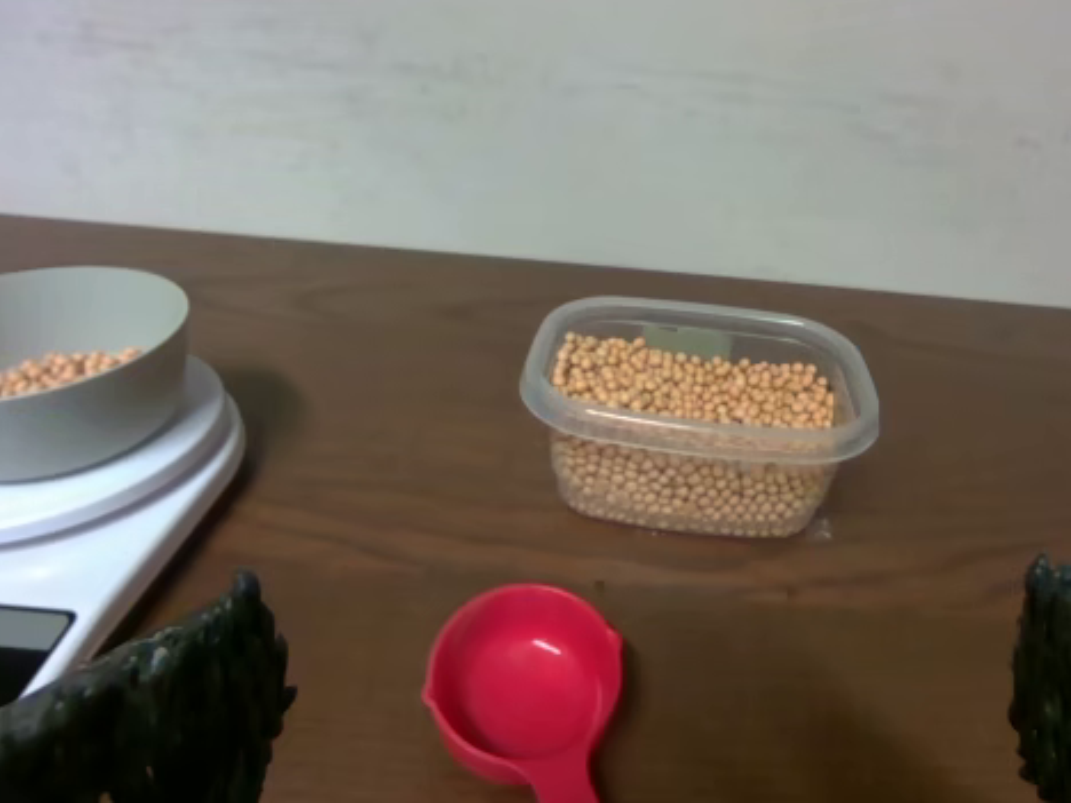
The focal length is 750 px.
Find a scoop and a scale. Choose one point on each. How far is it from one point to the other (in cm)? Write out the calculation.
Scoop: at (520, 689), depth ≈ 26.0 cm
Scale: at (37, 554), depth ≈ 28.1 cm
Offset in the image plane ≈ 19.3 cm
Depth offset = 28.1 - 26.0 = 2.1 cm
Straight-line distance = √(offset in the image plane² + depth offset²) = √(19.3² + 2.1²) = 19.4 cm
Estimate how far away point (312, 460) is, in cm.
37.7
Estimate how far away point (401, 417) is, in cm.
41.3
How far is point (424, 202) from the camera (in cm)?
59.0
